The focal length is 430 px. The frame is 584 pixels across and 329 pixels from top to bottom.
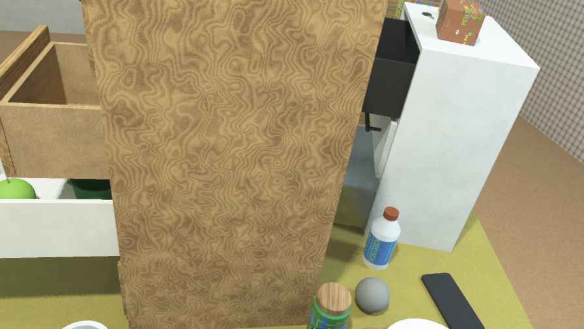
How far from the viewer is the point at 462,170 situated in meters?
0.892

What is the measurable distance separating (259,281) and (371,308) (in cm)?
23.7

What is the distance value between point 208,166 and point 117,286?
403 millimetres

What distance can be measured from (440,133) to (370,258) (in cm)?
29.8

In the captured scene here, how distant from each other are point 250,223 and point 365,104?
14.25 inches

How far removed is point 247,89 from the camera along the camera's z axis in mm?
512

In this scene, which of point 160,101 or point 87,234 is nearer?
point 160,101

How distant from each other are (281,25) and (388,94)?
414 millimetres

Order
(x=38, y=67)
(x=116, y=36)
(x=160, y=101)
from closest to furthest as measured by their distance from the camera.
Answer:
(x=116, y=36)
(x=160, y=101)
(x=38, y=67)

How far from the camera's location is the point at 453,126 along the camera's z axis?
0.839 m

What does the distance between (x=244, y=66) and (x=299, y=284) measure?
1.308 feet

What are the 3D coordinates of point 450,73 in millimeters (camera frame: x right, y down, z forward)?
(286, -164, 783)

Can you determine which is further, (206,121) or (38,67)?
(38,67)

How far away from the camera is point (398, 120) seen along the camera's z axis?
86.4cm

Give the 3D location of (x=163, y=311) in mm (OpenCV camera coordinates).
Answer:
(-213, 243, 721)

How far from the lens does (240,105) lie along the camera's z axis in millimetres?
522

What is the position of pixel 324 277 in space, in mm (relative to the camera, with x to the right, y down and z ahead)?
(67, 234, 904)

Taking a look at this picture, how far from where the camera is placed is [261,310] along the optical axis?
2.490ft

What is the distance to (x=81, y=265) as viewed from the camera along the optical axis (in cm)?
84.7

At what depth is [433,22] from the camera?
0.922 metres

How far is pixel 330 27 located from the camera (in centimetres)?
48.3

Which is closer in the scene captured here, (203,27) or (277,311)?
(203,27)

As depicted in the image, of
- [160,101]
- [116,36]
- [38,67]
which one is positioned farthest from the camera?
[38,67]
